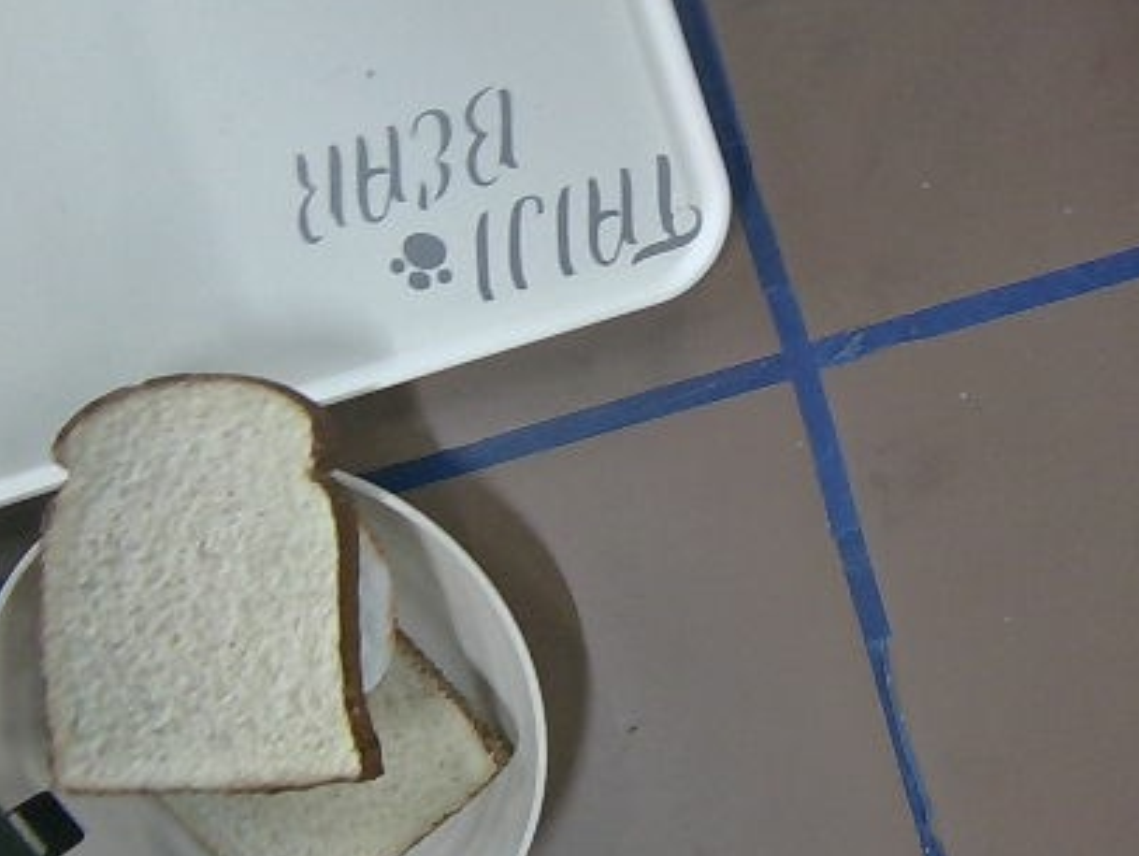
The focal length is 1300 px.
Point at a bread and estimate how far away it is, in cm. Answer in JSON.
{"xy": [203, 543], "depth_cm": 41.6}
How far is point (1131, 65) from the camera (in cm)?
43.4
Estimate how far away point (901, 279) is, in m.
0.445
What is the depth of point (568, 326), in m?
0.437
